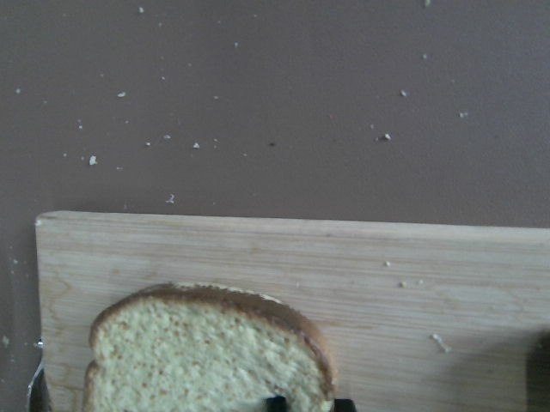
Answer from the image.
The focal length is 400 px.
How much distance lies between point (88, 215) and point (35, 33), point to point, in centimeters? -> That's roughly 10.3 cm.
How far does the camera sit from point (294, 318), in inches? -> 6.2 in from the camera.
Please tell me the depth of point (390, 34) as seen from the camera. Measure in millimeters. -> Maybe 162 mm.
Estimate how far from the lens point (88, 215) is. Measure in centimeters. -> Its depth is about 19.1 cm.
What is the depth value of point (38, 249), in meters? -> 0.195 m from the camera.
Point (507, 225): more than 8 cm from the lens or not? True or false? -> true
